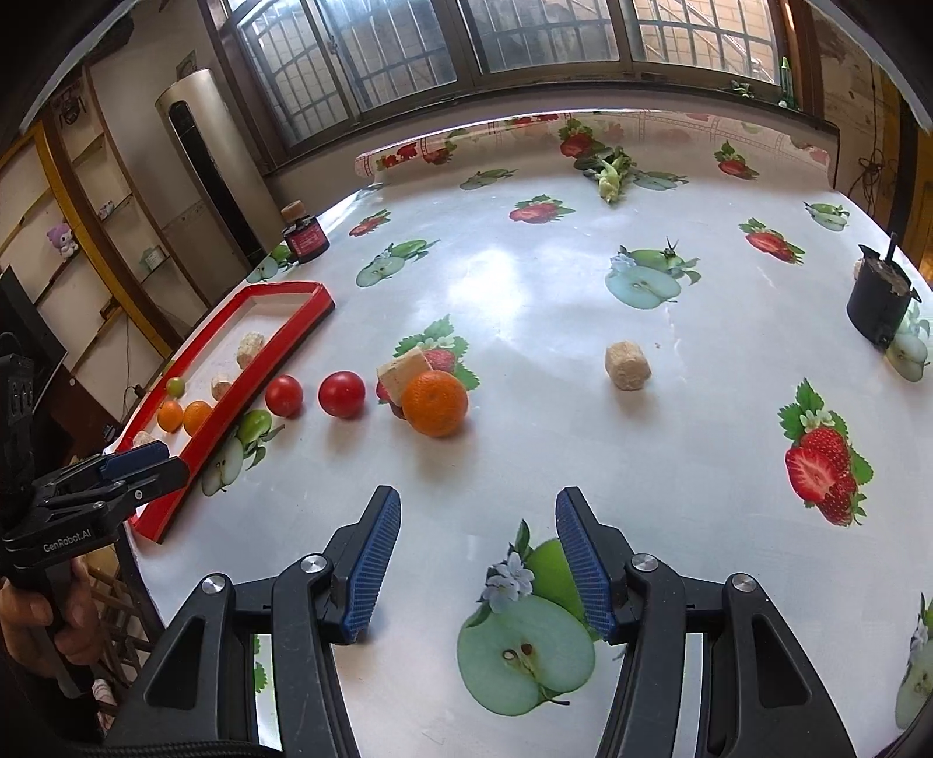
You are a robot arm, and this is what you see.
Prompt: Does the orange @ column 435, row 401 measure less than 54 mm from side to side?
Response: Yes

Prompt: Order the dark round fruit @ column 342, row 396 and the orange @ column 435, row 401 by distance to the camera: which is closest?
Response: The orange

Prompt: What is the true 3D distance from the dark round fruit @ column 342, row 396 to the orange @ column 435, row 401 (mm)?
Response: 73 mm

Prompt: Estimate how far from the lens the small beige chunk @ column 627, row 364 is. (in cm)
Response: 18.1 cm

